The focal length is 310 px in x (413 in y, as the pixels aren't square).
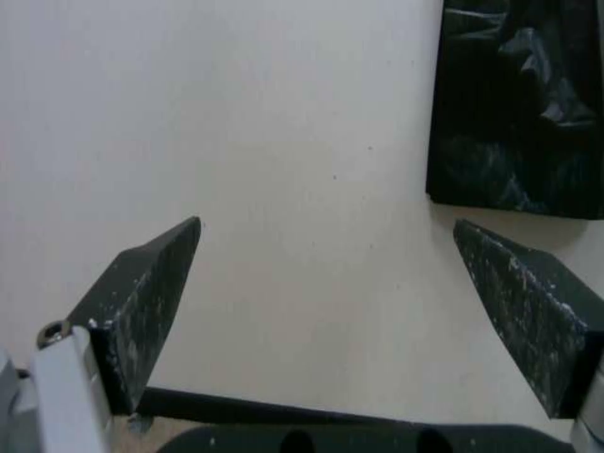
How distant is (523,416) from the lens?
632 millimetres

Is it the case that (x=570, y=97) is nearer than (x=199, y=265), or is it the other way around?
(x=570, y=97)

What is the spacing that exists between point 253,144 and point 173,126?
17.7 cm

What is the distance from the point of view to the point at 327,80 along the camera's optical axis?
0.572m

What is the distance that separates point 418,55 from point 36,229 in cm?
91.2

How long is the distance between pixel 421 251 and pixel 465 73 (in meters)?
0.247

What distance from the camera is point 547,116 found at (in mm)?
470

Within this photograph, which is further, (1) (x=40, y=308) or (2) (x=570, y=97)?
(1) (x=40, y=308)

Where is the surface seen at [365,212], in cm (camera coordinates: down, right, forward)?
(-2.4, 12.4, 60.0)

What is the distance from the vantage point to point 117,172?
0.681 m

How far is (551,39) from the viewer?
0.452 metres

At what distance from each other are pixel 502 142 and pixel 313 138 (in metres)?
0.323

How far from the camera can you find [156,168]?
66.6 cm

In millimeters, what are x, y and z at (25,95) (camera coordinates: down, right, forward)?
(-224, -617, 677)

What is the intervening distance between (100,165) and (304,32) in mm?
503

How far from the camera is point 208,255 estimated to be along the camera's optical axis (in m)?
0.683

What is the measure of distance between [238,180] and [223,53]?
0.189m

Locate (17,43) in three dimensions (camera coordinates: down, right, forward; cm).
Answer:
(-30.2, -61.4, 65.6)

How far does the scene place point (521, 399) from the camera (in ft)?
2.066

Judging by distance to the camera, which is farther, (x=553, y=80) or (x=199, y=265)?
(x=199, y=265)

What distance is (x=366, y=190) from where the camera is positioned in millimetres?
592
